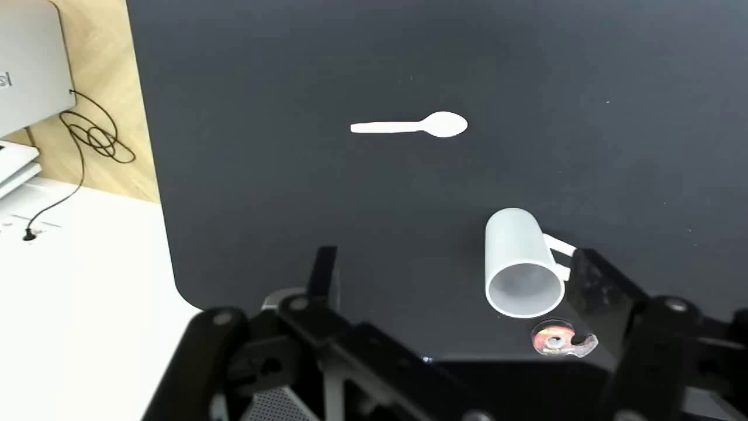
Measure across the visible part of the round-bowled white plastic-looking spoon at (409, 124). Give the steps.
True size ≈ 14.4 cm
Edge pixels: (353, 124), (467, 124)
Apparent size = 467 − 353 = 114 px
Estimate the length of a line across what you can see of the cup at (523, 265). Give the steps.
True size ≈ 13.1 cm
Edge pixels: (512, 317), (535, 218)
Apparent size = √((535 − 512)² + (317 − 218)²) = 102 px
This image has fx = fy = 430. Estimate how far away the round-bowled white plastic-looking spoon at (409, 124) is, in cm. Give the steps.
Distance from the camera = focal length × true size ÷ apparent size = 430 × 14.4 ÷ 114 = 54.3 cm
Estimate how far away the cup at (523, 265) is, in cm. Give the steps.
Distance from the camera = focal length × true size ÷ apparent size = 430 × 13.1 ÷ 102 = 55.2 cm
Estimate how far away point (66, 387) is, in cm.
106.4
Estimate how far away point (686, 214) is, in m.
0.541
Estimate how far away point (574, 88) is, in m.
0.485
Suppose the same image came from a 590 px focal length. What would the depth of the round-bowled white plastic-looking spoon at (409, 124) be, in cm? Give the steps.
Distance from the camera = focal length × true size ÷ apparent size = 590 × 14.4 ÷ 114 = 74.5 cm
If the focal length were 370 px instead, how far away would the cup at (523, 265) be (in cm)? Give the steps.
Distance from the camera = focal length × true size ÷ apparent size = 370 × 13.1 ÷ 102 = 47.5 cm
